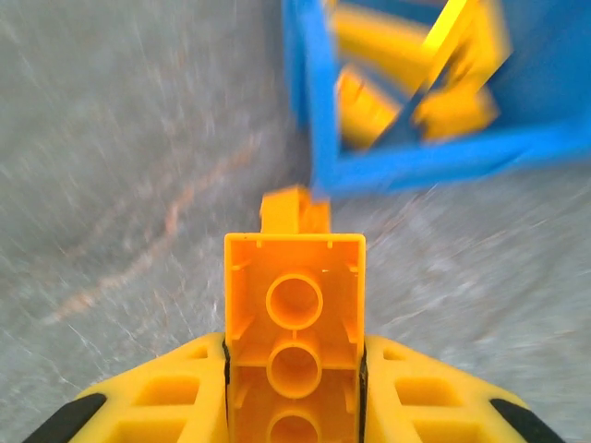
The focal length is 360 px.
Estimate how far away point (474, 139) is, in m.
0.192
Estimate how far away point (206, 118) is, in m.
0.253
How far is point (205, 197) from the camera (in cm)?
24.1
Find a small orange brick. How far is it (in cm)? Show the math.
Location: (295, 210)
Edges: (260, 209), (329, 209)
Size in the image = 329 - 260 = 69 px
Physical size ≈ 4.3 cm
Distance = focal length × physical size / size in the image = 360 × 4.3 / 69 = 22.4 cm
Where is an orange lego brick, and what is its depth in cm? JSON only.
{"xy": [295, 318], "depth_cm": 8.4}
